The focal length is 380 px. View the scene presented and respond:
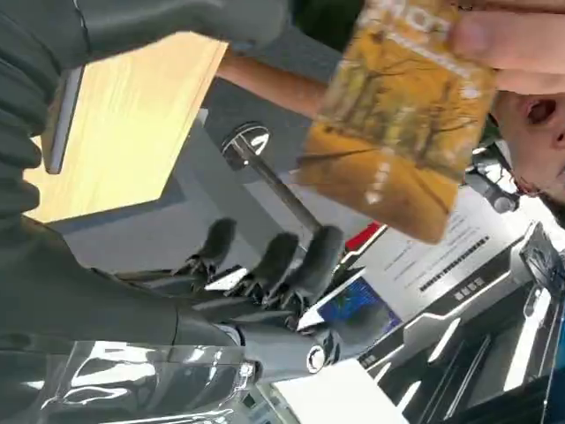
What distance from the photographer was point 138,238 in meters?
2.225

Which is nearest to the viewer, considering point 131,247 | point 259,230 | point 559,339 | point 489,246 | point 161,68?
point 161,68

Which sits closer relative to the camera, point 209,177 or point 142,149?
point 142,149

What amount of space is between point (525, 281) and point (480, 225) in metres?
1.091

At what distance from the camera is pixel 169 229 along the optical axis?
239.7 cm

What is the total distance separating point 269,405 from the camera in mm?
3181

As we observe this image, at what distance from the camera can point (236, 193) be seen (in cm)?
160.0

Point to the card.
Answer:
(393,114)

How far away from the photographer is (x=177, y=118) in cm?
60.9

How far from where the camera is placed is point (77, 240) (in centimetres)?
187.3

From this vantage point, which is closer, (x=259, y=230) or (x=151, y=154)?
(x=151, y=154)

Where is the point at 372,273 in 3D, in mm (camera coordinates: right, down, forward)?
(1717, 1164, 7174)

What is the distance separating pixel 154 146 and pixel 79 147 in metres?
0.125

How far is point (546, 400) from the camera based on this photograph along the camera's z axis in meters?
2.711

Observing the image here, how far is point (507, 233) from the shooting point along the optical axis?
19.913 ft

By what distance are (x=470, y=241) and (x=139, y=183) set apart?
666.3 cm

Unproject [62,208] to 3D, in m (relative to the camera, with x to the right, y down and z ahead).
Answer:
(-0.329, -0.006, 0.580)

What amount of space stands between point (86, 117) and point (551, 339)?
436.7cm
